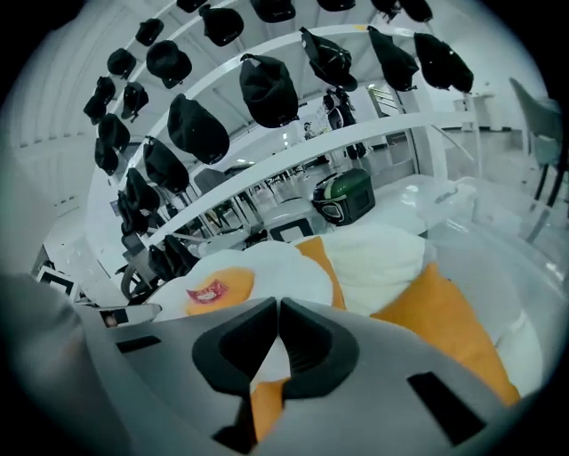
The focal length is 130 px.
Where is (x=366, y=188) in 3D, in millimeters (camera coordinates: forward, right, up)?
(665, 487, 241)

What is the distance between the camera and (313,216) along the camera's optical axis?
0.687m

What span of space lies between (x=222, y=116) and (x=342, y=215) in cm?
84.4

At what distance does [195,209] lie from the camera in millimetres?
471

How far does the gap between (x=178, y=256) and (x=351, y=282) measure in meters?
0.700

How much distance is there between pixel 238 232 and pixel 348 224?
2.534ft

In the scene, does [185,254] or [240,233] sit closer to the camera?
[185,254]

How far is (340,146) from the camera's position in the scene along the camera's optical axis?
1.141ft

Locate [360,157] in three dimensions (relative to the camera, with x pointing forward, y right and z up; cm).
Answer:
(221.9, 157.3, 145.3)

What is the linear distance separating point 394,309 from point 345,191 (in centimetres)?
56.1

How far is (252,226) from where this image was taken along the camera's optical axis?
1.181 m

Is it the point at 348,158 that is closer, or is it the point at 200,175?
the point at 200,175

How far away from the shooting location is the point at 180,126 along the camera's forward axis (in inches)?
10.59

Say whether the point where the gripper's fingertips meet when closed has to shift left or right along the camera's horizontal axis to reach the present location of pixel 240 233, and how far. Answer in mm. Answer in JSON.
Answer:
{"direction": "left", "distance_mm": 306}

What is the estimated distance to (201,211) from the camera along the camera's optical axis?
18.61 inches

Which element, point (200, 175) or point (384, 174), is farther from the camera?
point (200, 175)

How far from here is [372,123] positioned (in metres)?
0.302

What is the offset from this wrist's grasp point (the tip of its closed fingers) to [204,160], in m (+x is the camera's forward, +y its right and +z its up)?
(0.276, -0.250, 0.288)

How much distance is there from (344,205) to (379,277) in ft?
1.509

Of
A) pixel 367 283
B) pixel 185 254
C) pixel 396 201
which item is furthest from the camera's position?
pixel 396 201

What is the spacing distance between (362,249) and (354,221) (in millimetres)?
423

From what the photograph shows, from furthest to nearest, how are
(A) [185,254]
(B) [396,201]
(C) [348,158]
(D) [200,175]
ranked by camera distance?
1. (C) [348,158]
2. (D) [200,175]
3. (B) [396,201]
4. (A) [185,254]

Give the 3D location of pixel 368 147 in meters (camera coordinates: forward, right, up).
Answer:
(2.339, 1.917, 1.823)

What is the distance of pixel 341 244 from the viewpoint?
0.371 metres

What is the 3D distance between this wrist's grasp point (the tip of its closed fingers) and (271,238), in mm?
670

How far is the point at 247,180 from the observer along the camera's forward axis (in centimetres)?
41.5

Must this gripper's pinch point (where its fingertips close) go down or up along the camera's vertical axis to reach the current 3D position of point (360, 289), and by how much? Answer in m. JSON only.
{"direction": "down", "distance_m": 0.097}
